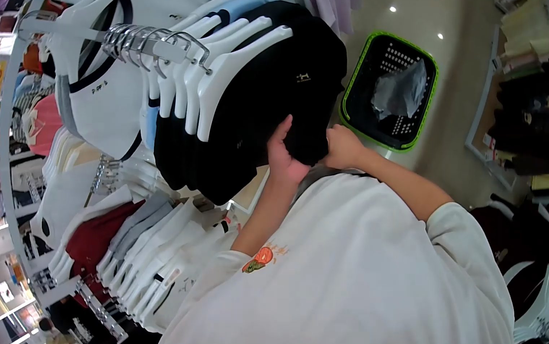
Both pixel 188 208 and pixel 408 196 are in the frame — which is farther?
pixel 188 208

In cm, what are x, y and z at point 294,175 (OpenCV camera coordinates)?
(3.7, 0.6, 41.0)

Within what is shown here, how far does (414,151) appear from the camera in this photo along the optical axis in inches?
48.76

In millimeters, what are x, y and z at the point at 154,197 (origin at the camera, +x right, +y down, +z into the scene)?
(-348, 69, 574)

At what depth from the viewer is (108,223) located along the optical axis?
45.6 centimetres

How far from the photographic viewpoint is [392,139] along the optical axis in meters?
0.851

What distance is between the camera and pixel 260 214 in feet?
1.369

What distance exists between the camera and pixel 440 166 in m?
1.193

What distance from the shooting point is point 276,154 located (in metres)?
0.403

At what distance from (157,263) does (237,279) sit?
363mm

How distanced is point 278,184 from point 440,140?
123.2 cm

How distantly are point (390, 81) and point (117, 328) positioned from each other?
1544 millimetres

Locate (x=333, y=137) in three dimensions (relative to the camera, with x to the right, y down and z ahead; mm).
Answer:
(115, -67, 417)

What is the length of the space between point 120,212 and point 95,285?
0.859 feet

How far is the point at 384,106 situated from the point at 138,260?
1.295 meters

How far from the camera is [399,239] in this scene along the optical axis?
0.236 metres

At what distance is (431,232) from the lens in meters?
0.287

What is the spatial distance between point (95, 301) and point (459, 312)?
71.5 cm

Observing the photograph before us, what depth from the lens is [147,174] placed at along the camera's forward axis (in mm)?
636
